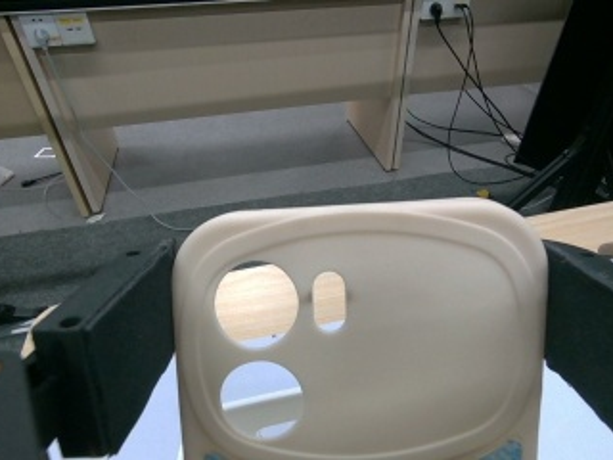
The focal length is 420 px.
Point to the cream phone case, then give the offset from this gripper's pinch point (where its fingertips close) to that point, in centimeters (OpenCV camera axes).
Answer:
(363,336), offset (0.0, 1.6, -2.3)

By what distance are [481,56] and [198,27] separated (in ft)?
3.276

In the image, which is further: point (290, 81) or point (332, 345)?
point (290, 81)

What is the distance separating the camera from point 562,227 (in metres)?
0.440

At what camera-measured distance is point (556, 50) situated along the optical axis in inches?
44.72

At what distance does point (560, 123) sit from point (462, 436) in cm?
145.1

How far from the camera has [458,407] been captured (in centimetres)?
9.1

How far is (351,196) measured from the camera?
5.295ft

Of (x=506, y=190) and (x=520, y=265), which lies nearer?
(x=520, y=265)

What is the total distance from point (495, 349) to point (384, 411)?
0.028 m

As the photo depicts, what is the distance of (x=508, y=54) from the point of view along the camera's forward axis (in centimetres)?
151.5

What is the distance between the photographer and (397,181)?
167.2cm

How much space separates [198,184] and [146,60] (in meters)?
0.539

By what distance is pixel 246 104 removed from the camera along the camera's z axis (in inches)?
58.48

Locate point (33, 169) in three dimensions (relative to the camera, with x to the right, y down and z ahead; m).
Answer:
(-1.216, -0.269, 1.872)

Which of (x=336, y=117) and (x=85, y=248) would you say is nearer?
(x=85, y=248)

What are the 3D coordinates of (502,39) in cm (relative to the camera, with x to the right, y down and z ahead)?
(70.9, -68.7, 147.1)

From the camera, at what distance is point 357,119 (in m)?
1.978
